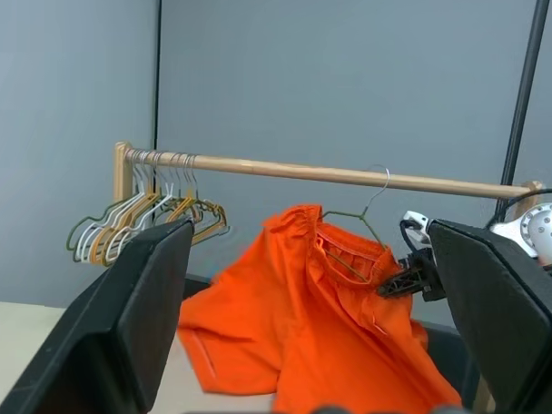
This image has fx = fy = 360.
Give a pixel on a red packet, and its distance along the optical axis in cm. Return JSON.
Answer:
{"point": null, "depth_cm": null}
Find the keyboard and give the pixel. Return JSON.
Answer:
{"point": null}
